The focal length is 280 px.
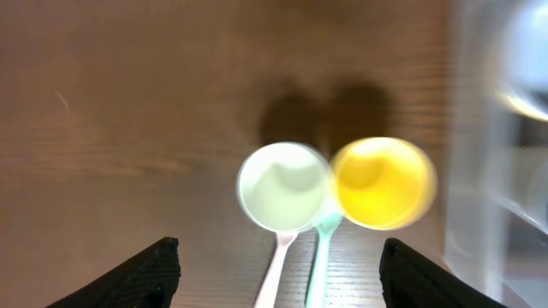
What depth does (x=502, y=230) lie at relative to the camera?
0.995ft

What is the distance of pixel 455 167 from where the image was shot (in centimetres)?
29.9

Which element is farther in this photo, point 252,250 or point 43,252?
point 43,252

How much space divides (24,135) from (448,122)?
49.1 cm

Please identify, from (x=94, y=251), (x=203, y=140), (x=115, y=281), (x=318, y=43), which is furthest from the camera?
(x=94, y=251)

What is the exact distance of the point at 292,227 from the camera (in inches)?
9.32

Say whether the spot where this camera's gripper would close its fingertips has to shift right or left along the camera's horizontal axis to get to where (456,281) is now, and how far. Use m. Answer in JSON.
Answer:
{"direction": "right", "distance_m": 0.045}

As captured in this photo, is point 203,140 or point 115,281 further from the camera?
point 203,140

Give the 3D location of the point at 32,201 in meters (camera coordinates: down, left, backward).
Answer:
(0.058, 0.303, -0.343)

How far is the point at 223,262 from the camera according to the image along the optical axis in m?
0.33

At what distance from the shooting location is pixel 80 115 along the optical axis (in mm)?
326

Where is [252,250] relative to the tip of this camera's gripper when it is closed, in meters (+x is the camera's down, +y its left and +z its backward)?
(0.079, 0.027, -0.233)

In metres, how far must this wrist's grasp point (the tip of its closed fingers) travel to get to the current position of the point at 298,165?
0.14

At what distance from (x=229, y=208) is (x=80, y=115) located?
0.21 meters

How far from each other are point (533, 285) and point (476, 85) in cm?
23.3

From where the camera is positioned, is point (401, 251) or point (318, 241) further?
point (318, 241)

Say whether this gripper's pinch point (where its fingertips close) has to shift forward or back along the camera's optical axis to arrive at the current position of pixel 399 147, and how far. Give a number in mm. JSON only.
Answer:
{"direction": "forward", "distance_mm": 131}

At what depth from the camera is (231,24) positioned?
301 millimetres

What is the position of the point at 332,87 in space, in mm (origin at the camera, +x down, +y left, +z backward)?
(-72, -61, -300)

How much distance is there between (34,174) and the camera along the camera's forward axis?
1.111 ft

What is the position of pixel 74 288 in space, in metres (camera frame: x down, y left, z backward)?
(0.172, 0.257, -0.352)

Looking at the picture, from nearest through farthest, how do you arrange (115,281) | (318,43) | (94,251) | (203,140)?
1. (115,281)
2. (318,43)
3. (203,140)
4. (94,251)

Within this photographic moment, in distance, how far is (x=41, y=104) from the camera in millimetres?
328

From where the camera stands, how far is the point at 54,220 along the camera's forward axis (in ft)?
1.13

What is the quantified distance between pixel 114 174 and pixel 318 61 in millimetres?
272

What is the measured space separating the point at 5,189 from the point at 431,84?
51.9cm

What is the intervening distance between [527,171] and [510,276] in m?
0.12
